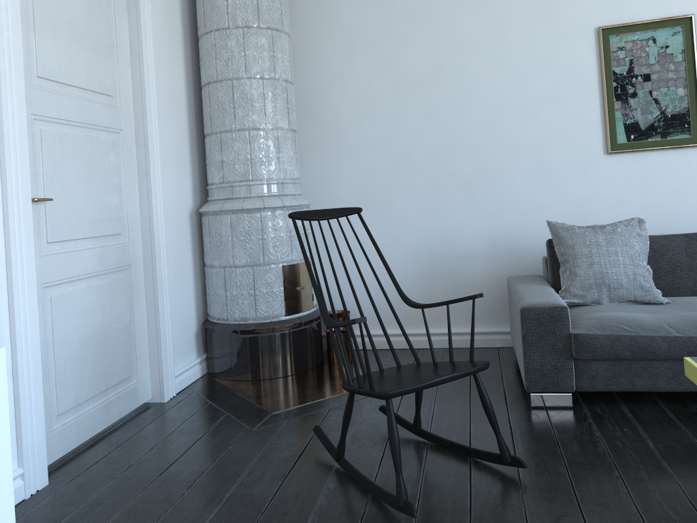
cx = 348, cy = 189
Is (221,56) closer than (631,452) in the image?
No

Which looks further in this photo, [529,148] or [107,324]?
[529,148]

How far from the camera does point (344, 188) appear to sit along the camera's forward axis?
4.17m

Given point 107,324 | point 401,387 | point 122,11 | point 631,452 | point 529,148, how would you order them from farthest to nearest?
point 529,148
point 122,11
point 107,324
point 631,452
point 401,387

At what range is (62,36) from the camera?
277 cm

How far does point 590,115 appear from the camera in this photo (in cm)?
385

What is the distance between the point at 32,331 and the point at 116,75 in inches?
56.4

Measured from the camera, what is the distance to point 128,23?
3318 millimetres

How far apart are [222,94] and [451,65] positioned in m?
1.52

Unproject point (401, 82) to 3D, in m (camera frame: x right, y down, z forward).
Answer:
(0.36, -0.74, 4.09)

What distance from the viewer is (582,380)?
277 cm

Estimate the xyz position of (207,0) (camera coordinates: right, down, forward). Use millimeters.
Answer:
(-880, -1182, 3736)

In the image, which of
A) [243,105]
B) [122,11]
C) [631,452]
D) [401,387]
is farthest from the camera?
[243,105]

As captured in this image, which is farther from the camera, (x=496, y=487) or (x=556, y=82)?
(x=556, y=82)

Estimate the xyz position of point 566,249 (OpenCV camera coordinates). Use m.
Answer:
(1.21, 0.33, 3.31)

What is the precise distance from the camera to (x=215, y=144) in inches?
147

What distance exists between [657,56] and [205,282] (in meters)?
3.22

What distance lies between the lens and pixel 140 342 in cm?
322

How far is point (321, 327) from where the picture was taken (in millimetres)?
3952

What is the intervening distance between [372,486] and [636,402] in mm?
1447

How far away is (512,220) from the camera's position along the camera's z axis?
3.94 meters

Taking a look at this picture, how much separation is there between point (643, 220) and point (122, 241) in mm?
2841

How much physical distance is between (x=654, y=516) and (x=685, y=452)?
0.53m
